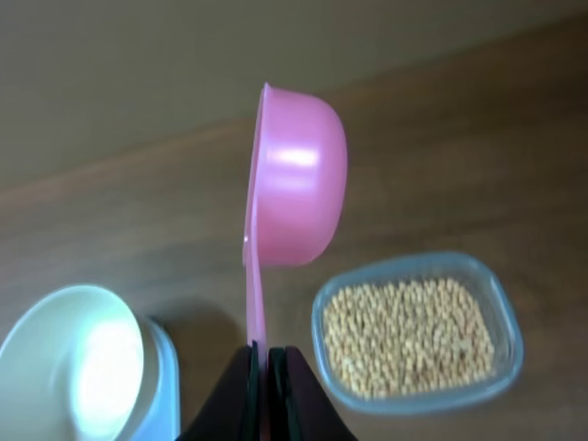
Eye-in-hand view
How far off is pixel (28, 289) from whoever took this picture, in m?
It's roughly 0.526 m from the lens.
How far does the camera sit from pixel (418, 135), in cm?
Approximately 49.7 cm.
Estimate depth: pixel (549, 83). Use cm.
Somewhere near 48.8 cm.
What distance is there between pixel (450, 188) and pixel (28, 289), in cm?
It comes to 56.4 cm.
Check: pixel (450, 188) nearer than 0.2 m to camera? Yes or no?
No.
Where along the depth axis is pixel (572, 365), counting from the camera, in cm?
36.2 cm, roughly.
